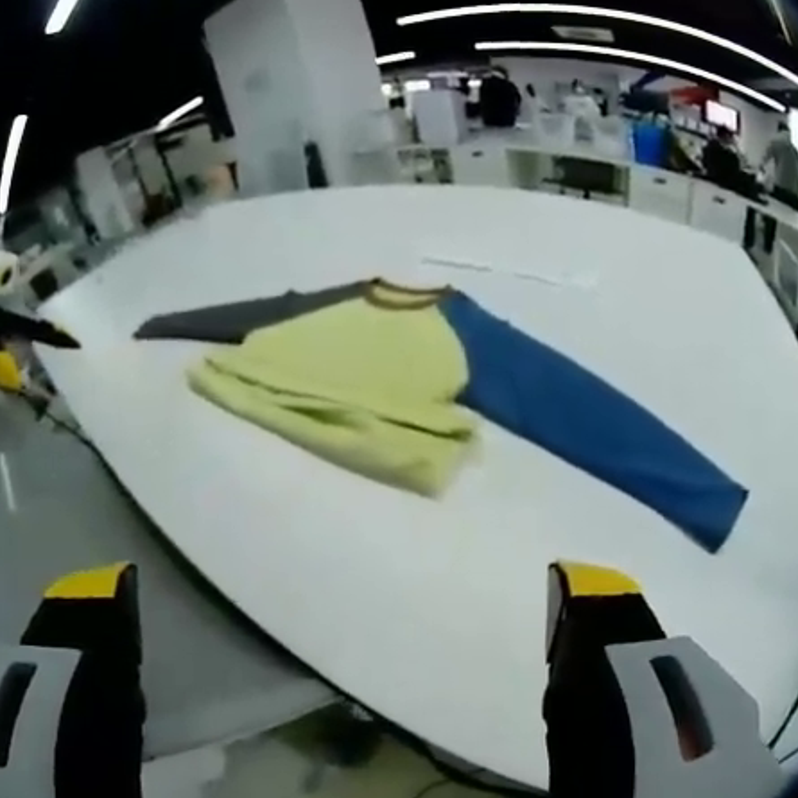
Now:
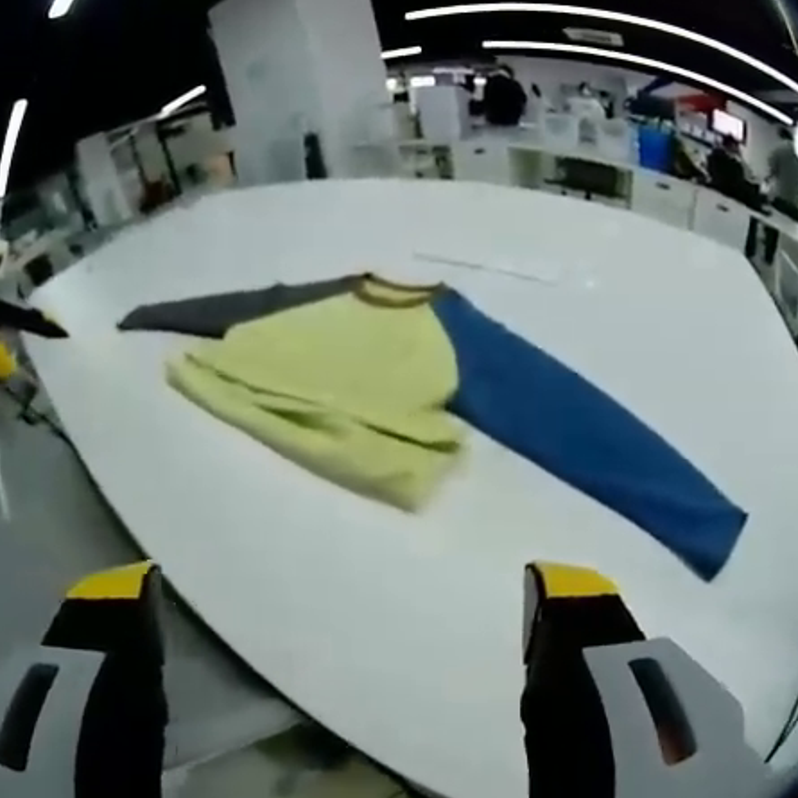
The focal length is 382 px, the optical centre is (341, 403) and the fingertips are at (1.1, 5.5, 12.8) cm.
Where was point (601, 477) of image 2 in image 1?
[606, 460]
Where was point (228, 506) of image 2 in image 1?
[256, 499]
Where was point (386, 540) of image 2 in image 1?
[407, 524]
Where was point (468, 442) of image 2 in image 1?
[480, 430]
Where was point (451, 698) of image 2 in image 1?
[474, 669]
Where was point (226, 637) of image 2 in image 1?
[259, 622]
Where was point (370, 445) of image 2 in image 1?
[389, 437]
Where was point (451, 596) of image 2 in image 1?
[471, 573]
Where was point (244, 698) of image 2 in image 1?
[277, 679]
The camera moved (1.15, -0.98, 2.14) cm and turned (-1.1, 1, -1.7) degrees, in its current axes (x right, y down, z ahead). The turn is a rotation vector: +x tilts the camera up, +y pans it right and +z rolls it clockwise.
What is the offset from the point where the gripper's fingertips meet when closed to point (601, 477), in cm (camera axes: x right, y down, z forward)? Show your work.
Same point in image 1: (606, 460)
Lens distortion: too large to triangulate
Depth by eye ≈ 24.9 cm
Right of the camera ≈ 20.8 cm
Down from the camera ≈ 6.0 cm
From the fingertips = (right, down, depth) - fingertips = (20.8, 6.0, 24.9) - (1.1, 5.5, 12.8) = (19.7, 0.5, 12.1) cm
Between the fingers? no
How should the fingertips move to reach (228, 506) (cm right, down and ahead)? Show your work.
Same point in image 1: (256, 499)
Lens distortion: too large to triangulate
Depth by eye ≈ 30.4 cm
Right of the camera ≈ -9.5 cm
Down from the camera ≈ 8.7 cm
From the fingertips = (right, down, depth) - fingertips = (-9.5, 8.7, 30.4) - (1.1, 5.5, 12.8) = (-10.6, 3.2, 17.6) cm
Between the fingers? no
